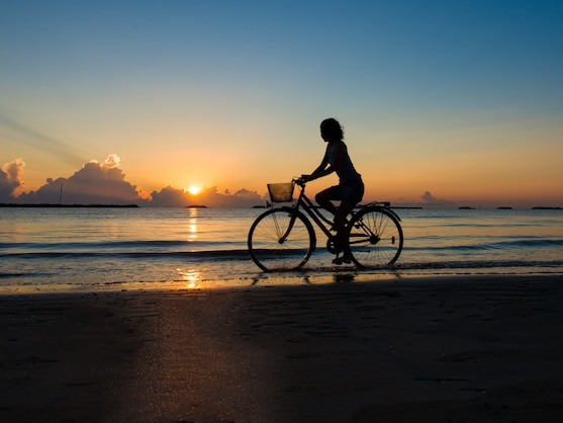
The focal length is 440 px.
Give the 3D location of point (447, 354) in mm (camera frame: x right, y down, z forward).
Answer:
(1233, 1066, 3290)

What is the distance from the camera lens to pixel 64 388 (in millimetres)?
2625

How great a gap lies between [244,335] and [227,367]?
33.2 inches

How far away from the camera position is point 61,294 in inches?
230

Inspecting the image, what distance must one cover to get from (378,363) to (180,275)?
6.14m

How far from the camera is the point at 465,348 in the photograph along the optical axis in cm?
344

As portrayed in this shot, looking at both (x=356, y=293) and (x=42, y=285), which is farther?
(x=42, y=285)

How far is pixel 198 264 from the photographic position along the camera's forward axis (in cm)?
1062

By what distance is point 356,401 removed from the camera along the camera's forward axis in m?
2.47

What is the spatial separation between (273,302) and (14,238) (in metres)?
18.2

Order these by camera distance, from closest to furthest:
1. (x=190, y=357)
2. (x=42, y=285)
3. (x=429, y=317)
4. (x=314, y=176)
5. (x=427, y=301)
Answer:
1. (x=190, y=357)
2. (x=429, y=317)
3. (x=427, y=301)
4. (x=42, y=285)
5. (x=314, y=176)

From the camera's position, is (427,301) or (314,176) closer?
(427,301)

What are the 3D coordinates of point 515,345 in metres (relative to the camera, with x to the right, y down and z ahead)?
(1.85, 1.06, 3.50)

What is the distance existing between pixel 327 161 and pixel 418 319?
458 cm

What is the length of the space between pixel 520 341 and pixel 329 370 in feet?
5.78

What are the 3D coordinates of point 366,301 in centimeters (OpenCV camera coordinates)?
(103, 108, 532)

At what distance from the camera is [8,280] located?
7.86m

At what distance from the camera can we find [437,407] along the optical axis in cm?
238

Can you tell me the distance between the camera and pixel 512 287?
6227 millimetres

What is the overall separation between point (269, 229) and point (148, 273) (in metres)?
2.68

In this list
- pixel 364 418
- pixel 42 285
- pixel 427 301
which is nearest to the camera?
pixel 364 418

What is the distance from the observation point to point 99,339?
368 cm

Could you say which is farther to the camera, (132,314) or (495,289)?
(495,289)
